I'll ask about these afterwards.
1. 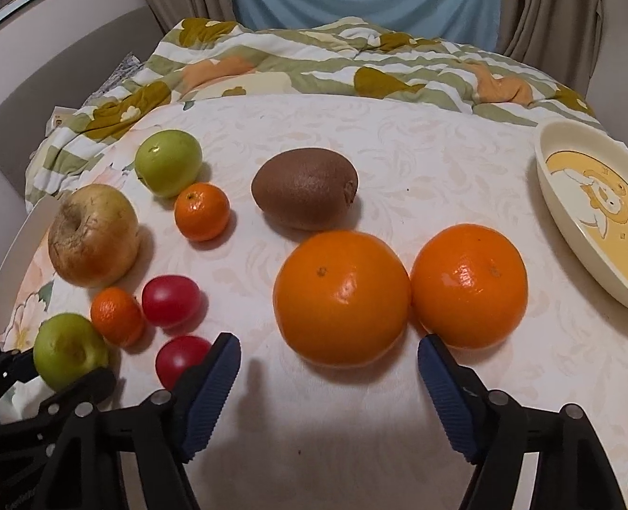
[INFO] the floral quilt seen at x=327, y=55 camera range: 27.5 in
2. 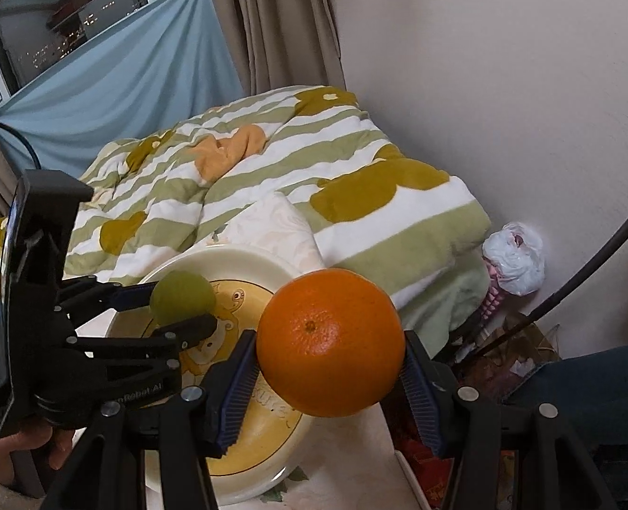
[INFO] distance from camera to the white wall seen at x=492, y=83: 16.8 in
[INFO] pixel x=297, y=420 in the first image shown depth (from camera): 4.6 in
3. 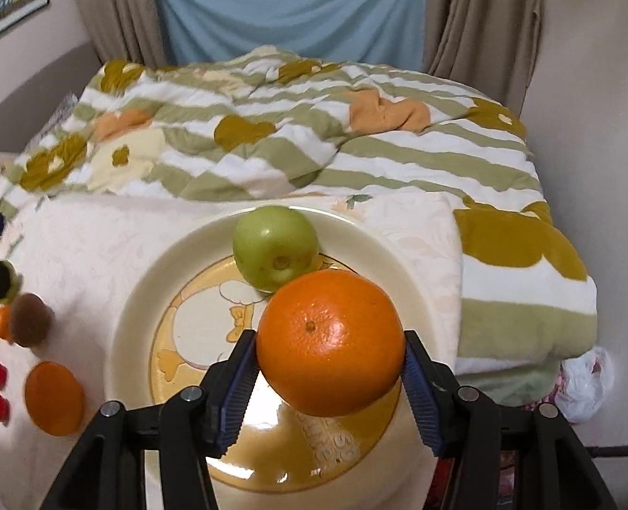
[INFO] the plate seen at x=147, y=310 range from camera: 6.8 in
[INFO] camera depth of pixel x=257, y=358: 4.2 in
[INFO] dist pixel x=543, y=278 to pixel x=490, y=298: 3.1 in
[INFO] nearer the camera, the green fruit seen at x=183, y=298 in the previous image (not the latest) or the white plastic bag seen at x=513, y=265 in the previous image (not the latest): the green fruit
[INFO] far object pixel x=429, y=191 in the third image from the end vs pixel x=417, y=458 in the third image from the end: pixel x=429, y=191 in the third image from the end
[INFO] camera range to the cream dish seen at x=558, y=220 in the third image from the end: 5.2 in
